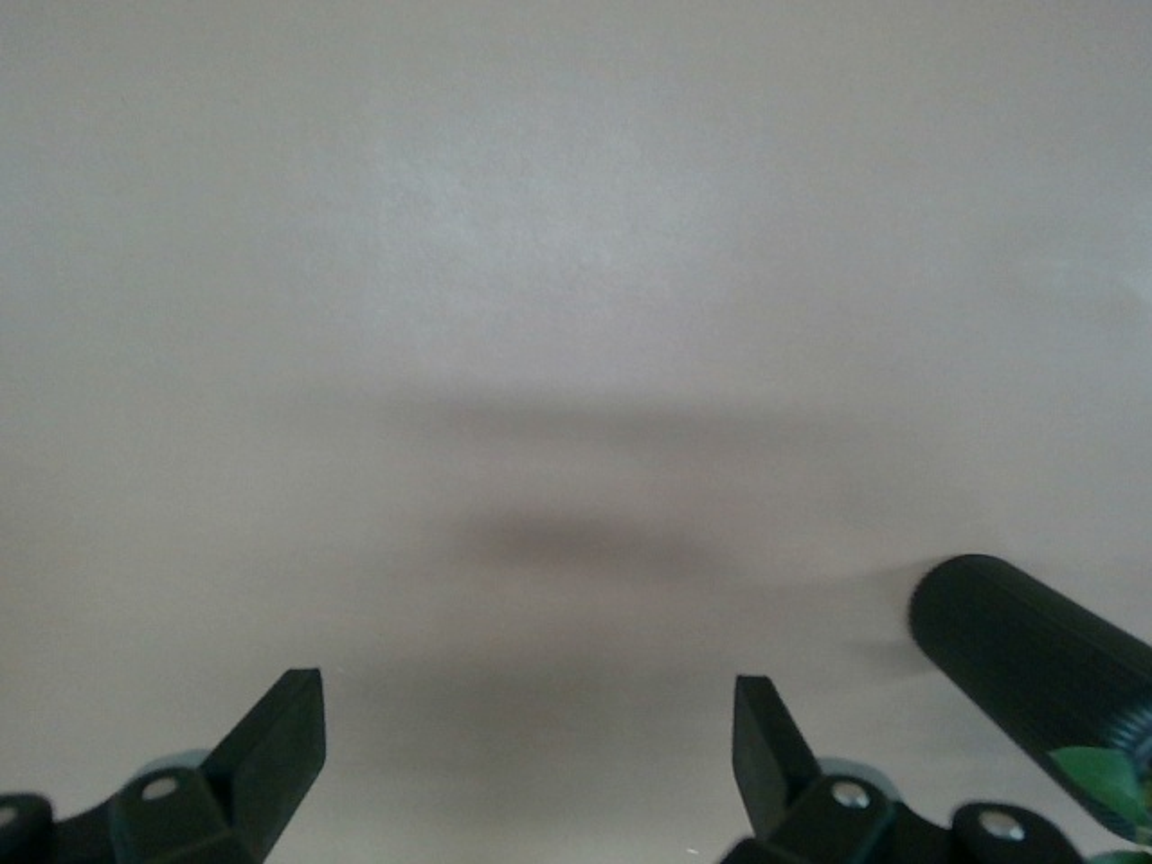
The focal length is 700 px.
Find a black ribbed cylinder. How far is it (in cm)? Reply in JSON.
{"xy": [1062, 679], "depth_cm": 38.7}
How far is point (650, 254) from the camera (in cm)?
47.9
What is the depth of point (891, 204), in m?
0.480
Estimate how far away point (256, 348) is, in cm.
48.0
